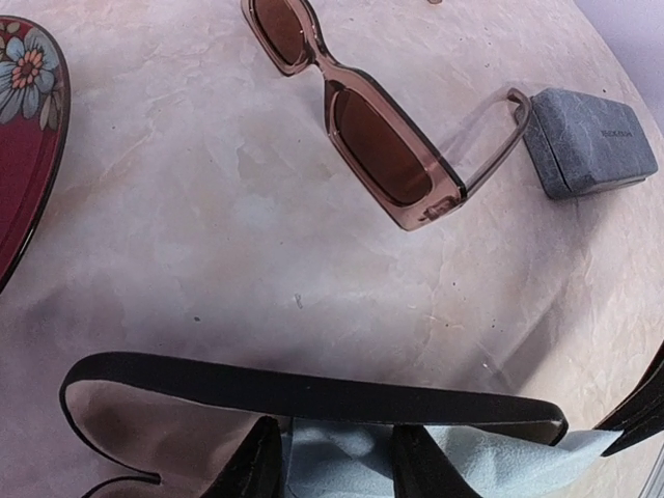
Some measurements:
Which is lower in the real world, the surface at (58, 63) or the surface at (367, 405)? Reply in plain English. Of the surface at (58, 63) and the surface at (367, 405), the surface at (58, 63) is lower.
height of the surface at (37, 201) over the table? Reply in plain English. Measured up from the table, the surface at (37, 201) is at 2.0 centimetres.
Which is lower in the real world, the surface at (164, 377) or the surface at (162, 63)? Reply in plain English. The one that's lower is the surface at (162, 63).
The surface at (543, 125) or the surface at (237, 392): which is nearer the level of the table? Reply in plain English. The one that's lower is the surface at (543, 125).
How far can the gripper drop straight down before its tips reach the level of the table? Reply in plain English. The fingertips are 3.2 centimetres off the table.
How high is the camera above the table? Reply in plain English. The lens's height over the table is 13.0 centimetres.
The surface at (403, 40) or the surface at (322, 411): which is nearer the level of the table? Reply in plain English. The one that's lower is the surface at (403, 40).
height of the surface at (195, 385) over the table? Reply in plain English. Relative to the table, the height of the surface at (195, 385) is 4.8 centimetres.
